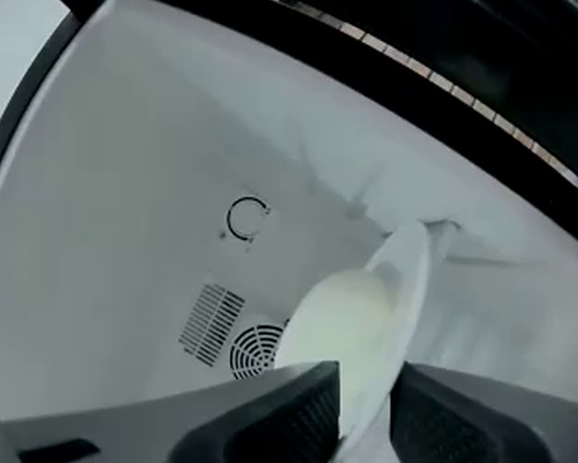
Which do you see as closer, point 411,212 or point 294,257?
point 411,212

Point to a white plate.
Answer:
[357, 315]

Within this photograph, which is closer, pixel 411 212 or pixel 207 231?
pixel 411 212

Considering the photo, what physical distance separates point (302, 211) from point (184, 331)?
0.610ft

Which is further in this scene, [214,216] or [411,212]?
[214,216]

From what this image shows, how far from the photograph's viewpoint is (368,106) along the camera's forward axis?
0.087 m

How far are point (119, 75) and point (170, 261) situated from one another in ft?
0.690

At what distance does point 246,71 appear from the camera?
10.2 cm

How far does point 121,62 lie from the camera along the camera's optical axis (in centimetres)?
12.5

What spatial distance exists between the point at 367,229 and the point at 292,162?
0.418 ft

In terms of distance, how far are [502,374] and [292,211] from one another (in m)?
0.307

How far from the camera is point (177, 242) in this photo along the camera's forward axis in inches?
12.04

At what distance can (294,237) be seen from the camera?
292mm

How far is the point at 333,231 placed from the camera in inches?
11.20

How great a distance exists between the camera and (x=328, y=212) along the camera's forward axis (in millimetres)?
282

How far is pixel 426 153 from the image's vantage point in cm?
8.7

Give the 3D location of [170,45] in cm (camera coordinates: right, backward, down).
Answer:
(-5.6, -11.2, -8.1)

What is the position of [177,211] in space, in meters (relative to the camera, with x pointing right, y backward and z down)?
(-0.119, -0.302, -0.021)
